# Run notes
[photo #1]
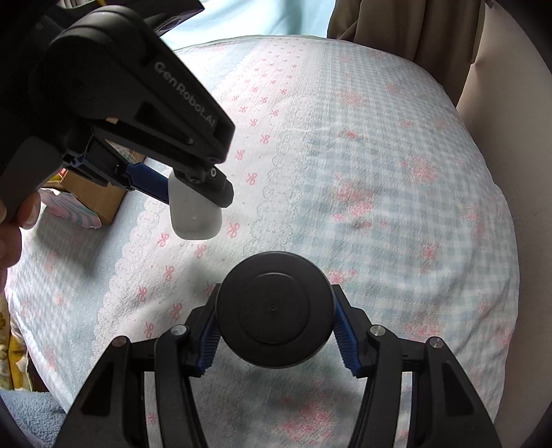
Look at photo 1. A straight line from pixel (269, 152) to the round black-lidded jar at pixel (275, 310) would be 192 mm long.
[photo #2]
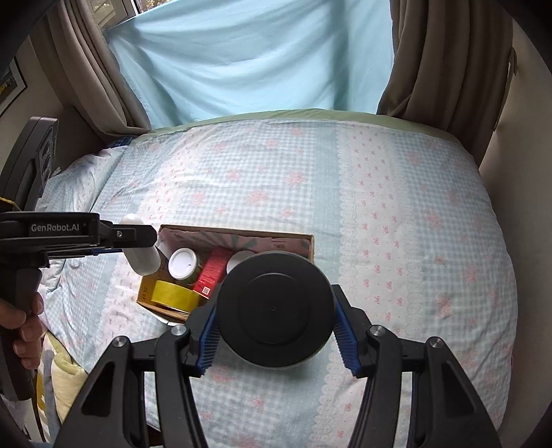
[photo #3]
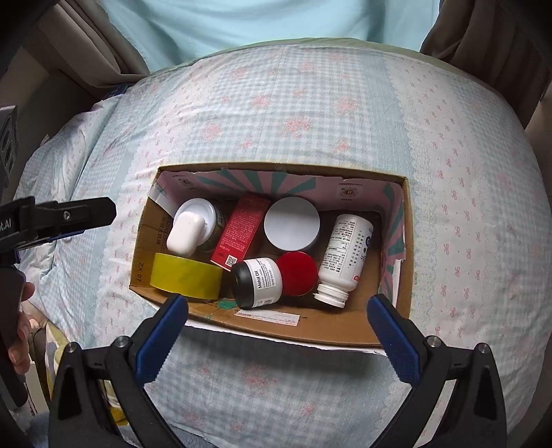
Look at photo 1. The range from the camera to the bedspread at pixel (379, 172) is 205 mm.
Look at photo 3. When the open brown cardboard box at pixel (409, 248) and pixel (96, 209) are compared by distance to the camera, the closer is pixel (96, 209).
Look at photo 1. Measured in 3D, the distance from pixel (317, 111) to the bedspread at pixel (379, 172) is 126 mm.
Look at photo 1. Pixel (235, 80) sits 307 mm from the camera.
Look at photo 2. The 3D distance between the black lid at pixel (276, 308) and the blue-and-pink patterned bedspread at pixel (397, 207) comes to 454 mm.
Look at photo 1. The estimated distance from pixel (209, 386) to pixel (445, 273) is 234 mm.
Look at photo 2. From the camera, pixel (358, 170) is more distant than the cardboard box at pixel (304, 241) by 147 mm.
